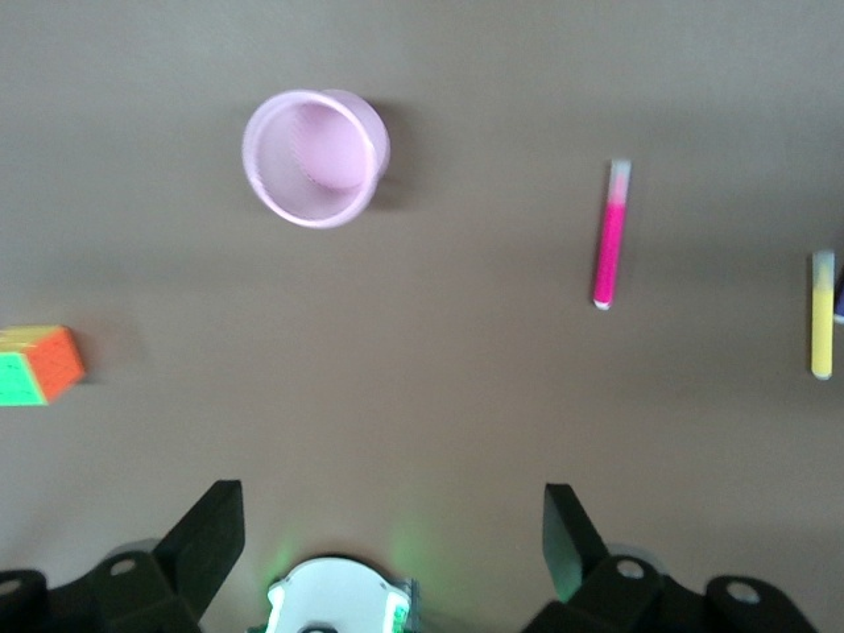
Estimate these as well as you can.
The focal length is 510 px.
1. Scanning the image from right to left, would you reach the light pink cup before or after the gripper?
after
2. If the light pink cup were removed, would the number of items to the left of the gripper, from the camera's view, go down?
yes
